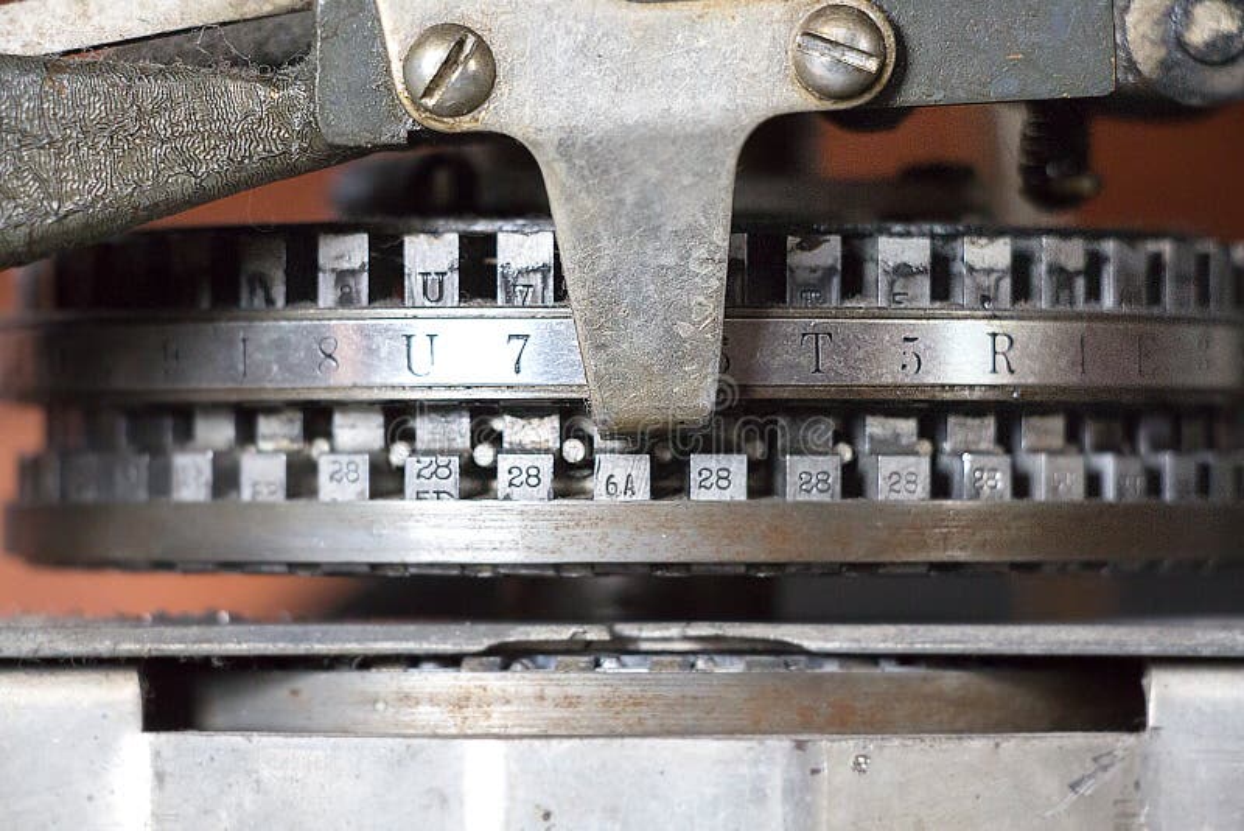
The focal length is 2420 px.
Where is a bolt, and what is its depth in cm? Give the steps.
Pixel: (450, 70)
Endpoints: (440, 24), (457, 115)
Size in the image = √((457 - 440)² + (115 - 24)²) = 93 px
Real size ≈ 1.2 cm
Distance = focal length × real size / size in the image = 2420 × 1.2 / 93 = 31.2 cm
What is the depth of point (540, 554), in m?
0.334
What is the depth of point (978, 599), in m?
0.433
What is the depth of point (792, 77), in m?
0.312
